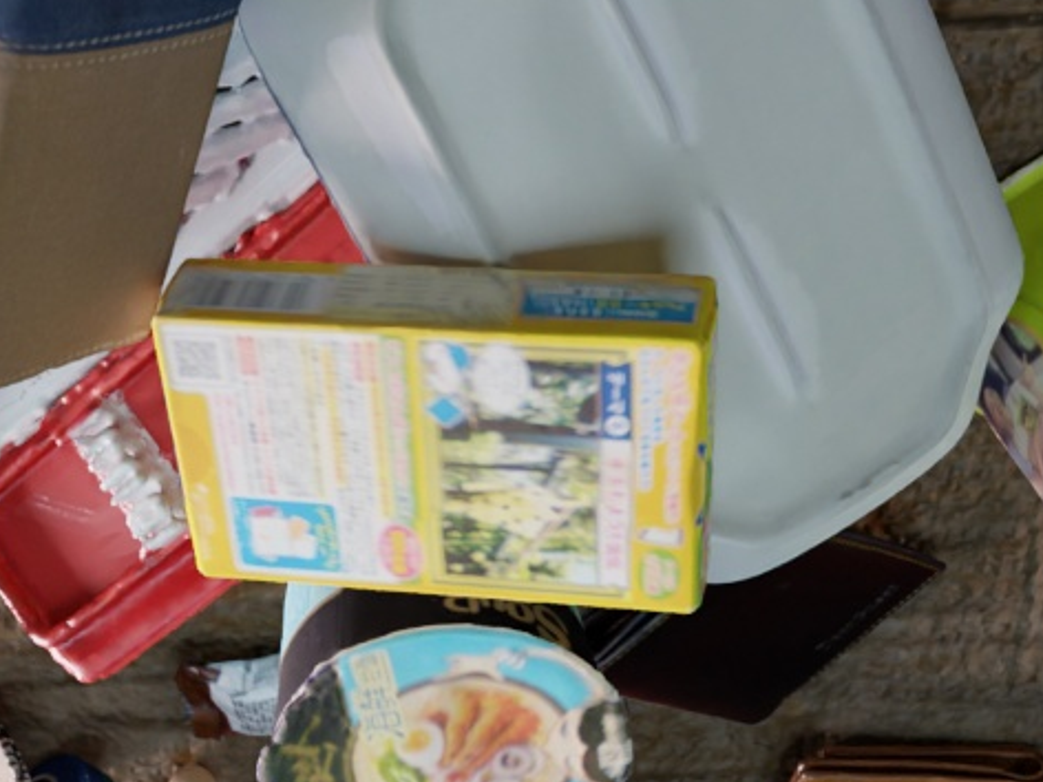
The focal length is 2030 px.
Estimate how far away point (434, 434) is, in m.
0.511
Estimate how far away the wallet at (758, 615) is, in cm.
68.2
